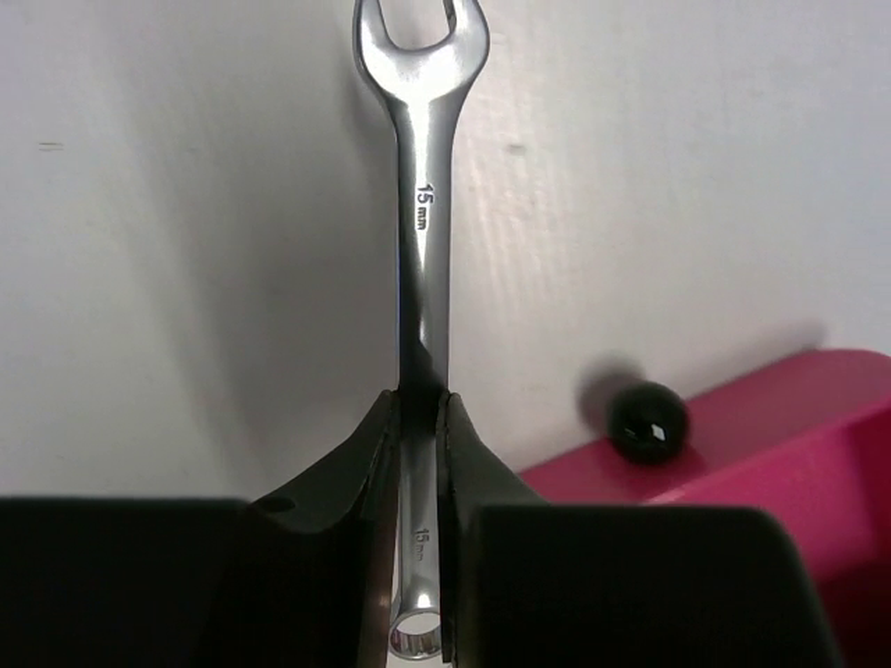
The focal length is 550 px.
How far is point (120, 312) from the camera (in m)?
0.192
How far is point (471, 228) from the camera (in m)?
0.193
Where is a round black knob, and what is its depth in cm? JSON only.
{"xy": [648, 420], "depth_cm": 18.8}
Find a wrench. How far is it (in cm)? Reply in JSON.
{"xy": [422, 84], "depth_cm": 12.2}
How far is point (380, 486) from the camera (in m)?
0.085
